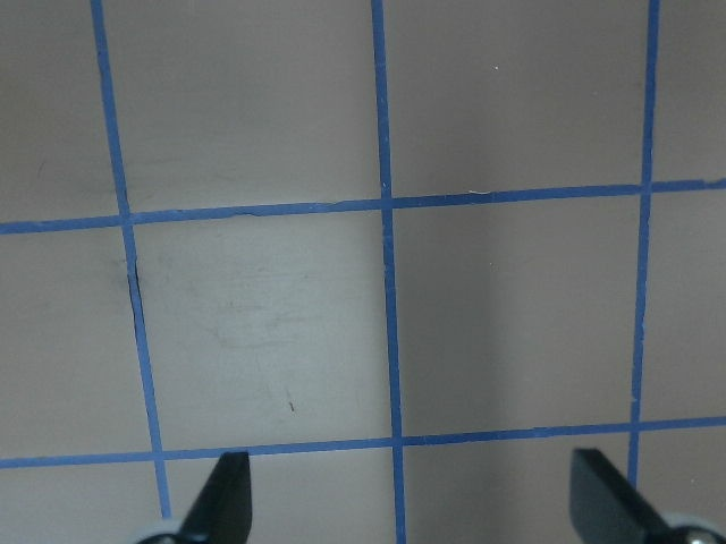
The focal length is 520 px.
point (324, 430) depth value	20.6in
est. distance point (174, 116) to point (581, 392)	18.4in
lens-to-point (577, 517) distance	5.6in
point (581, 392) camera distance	20.5in
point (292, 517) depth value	21.3in
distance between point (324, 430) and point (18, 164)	14.8in
